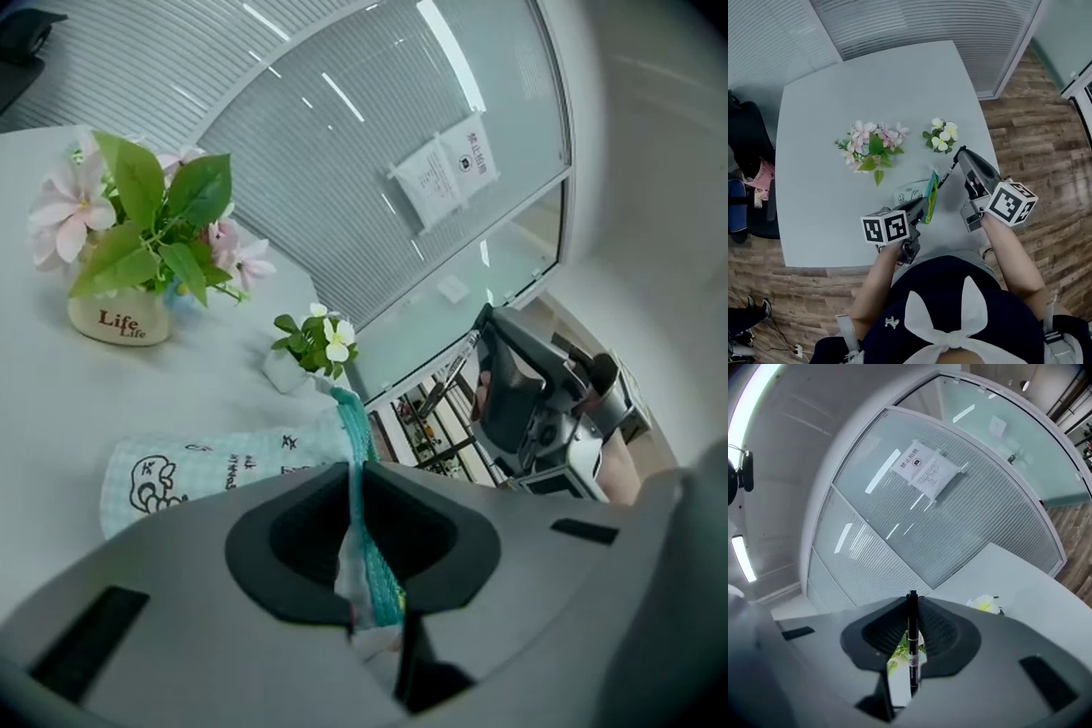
Where along the depth axis is the spot at pixel (x=449, y=295), counting from the camera? Tell me briefly. Around 196.9 centimeters.
Please determine how far apart the spot at pixel (x=303, y=329) and the spot at pixel (x=429, y=295) are. Tell me briefly. Looks like 207.0 centimeters.
How much more distant than the spot at pixel (x=431, y=188) is the spot at pixel (x=429, y=295)? Tell me briefly. My estimate is 138.9 centimeters.
Compute the depth of the spot at pixel (x=303, y=329) in camera coordinates. Tell me briefly. About 27.0 centimeters from the camera.
Estimate depth: the spot at pixel (x=388, y=297). Tell me briefly. 114.9 centimeters from the camera.
How far from the spot at pixel (x=500, y=451) is the spot at pixel (x=388, y=297)? Tell me briefly. Around 107.8 centimeters, point to point.
Does the gap between the lens and the spot at pixel (x=530, y=276) exceed 90 centimeters? Reply YES or NO. YES
